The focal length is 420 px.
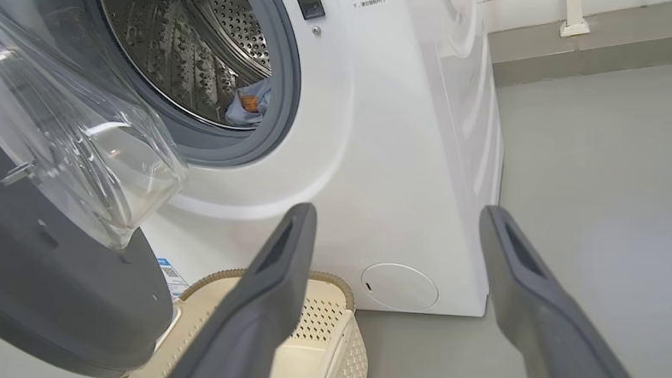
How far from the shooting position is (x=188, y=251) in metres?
0.673

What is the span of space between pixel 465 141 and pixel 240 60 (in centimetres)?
38.4

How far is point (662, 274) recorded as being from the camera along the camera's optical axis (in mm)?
472

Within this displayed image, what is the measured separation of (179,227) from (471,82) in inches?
17.85

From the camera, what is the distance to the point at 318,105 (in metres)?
0.426

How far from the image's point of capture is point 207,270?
68.7 cm

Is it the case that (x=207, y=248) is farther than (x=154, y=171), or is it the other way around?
(x=207, y=248)

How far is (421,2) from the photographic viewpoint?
0.333m

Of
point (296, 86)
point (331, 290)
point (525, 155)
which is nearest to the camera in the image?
point (296, 86)

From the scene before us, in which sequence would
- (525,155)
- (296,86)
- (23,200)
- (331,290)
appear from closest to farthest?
(23,200), (296,86), (331,290), (525,155)

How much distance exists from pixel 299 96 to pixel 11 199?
0.259 metres

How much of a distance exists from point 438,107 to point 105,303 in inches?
11.06

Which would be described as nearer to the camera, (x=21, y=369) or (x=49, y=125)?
(x=49, y=125)

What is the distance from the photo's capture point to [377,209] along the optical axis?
460 mm

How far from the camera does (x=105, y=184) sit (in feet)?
0.995

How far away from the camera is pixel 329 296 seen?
21.55 inches

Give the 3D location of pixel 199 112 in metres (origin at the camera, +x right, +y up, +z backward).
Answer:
(-0.187, 0.107, -0.597)

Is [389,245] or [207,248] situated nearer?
[389,245]

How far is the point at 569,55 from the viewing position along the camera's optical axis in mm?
820

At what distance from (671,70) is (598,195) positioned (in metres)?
0.414

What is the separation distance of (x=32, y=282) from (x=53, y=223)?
33 millimetres

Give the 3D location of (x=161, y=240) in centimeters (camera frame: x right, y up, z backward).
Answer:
(-26.0, -7.5, -67.8)

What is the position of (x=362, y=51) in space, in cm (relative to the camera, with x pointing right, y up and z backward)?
(2.2, 11.7, -34.9)
